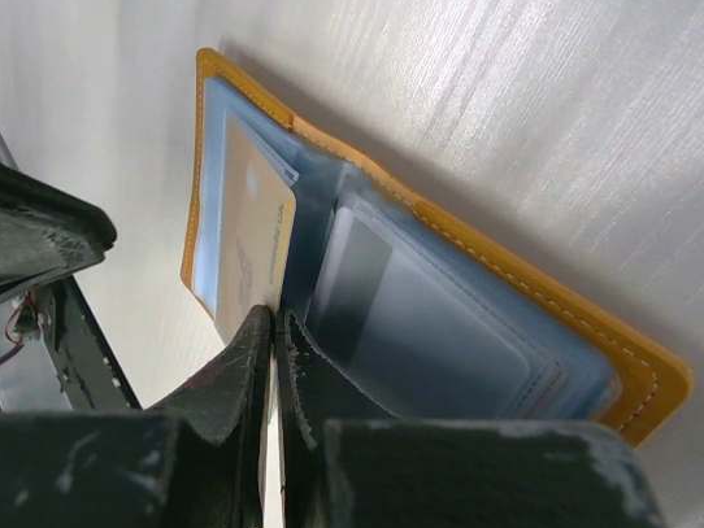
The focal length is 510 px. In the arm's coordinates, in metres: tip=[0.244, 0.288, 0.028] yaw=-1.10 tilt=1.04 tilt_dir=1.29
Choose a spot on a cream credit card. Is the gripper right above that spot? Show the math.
Cream credit card: pixel (257, 203)
Where the gripper would land: (319, 303)
Gap right in the picture ≈ -0.005 m
Gap up in the picture ≈ 0.033 m
Picture right, in the arm's axes = (cos(yaw), sin(yaw)) = (cos(-1.10), sin(-1.10)) = (0.454, -0.891)
Picture up, in the arm's axes = (-sin(yaw), cos(yaw)) = (0.891, 0.454)
Move = gap right · picture right + gap up · picture up = -0.005 · (0.454, -0.891) + 0.033 · (0.891, 0.454) = (0.027, 0.019) m
Target = tip + move = (0.244, 0.288) + (0.027, 0.019) = (0.271, 0.307) m
Distance to move = √(0.027² + 0.019²) = 0.033 m
Lined up (within 0.02 m)? 0.033 ≥ 0.02, so no
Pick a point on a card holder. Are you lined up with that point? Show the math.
Card holder: pixel (543, 353)
Where the gripper would land: (319, 303)
Gap right in the picture ≈ 0.076 m
Gap up in the picture ≈ 0.016 m (measured in the arm's xy plane; from this camera angle, the point appears below the landing spot)
Picture right, in the arm's axes = (cos(yaw), sin(yaw)) = (cos(-1.10), sin(-1.10)) = (0.454, -0.891)
Picture up, in the arm's axes = (-sin(yaw), cos(yaw)) = (0.891, 0.454)
Move = gap right · picture right + gap up · picture up = 0.076 · (0.454, -0.891) + 0.016 · (0.891, 0.454) = (0.049, -0.060) m
Target = tip + move = (0.244, 0.288) + (0.049, -0.060) = (0.293, 0.228) m
Distance to move = √(0.049² + (-0.060)²) = 0.077 m
Lined up (within 0.02 m)? 0.077 ≥ 0.02, so no
